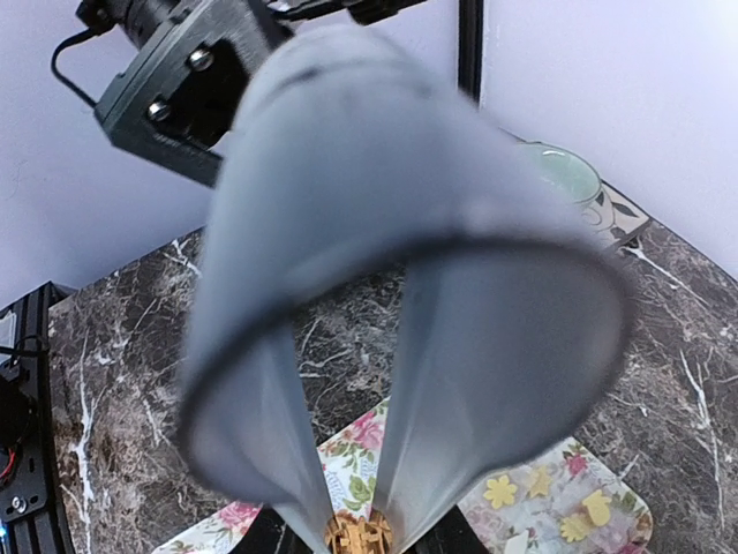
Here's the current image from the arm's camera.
1. Need the farther of point <446, 59> and point <384, 526> from the camera.
point <446, 59>
2. which is deeper point <354, 462> or point <379, 391>
point <379, 391>
3. Check whether point <694, 171> lies at a greater depth than point <629, 357>. Yes or no?
yes
4. What's the depth of point <644, 217> in this frame (centimetres)? Digits only.
38.7
5. Not the pixel distance, the real one: how far is point <446, 59> from point <629, 357> (centimetres)? Digits only.
52.3
6. Not the pixel distance, the real one: how far is point <354, 462> from point <384, 526> (centimetres)? Digits only.
20.9
